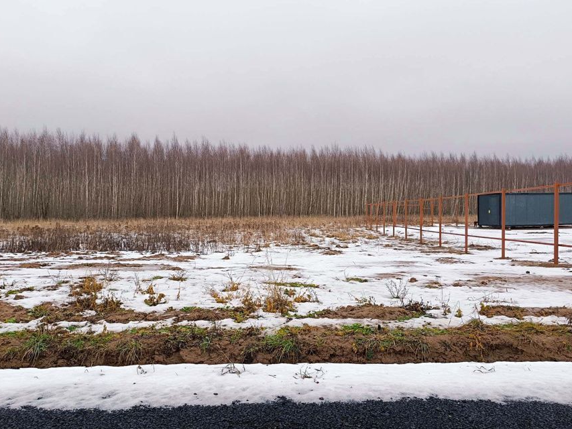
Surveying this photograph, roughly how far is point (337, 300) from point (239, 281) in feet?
6.36

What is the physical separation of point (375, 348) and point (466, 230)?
8.36m

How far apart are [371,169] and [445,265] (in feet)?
95.2

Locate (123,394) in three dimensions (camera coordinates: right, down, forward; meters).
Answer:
(-1.06, 1.18, 2.22)

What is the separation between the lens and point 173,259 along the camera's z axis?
8.56 m

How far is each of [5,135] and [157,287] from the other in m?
31.2

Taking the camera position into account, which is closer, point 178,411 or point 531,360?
point 178,411

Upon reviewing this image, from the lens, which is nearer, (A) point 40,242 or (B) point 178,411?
(B) point 178,411

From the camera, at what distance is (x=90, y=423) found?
1898 millimetres

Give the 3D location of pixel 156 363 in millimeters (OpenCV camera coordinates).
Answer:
(-1079, 1244, 2824)

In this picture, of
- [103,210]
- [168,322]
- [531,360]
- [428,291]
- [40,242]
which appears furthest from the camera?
[103,210]

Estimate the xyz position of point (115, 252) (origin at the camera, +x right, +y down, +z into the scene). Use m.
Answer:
(-5.10, 1.13, 10.11)

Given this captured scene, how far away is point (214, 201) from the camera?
29003 mm

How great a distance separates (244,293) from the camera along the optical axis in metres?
4.90

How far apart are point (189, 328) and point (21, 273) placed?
494cm

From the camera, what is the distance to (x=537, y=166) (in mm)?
45490

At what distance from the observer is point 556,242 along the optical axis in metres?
7.04

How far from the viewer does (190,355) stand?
2917mm

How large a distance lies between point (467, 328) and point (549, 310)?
1457 millimetres

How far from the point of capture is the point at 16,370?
263 cm

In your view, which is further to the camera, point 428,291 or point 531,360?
point 428,291

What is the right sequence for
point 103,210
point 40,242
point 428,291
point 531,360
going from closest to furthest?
point 531,360 < point 428,291 < point 40,242 < point 103,210

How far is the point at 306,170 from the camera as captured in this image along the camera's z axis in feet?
110
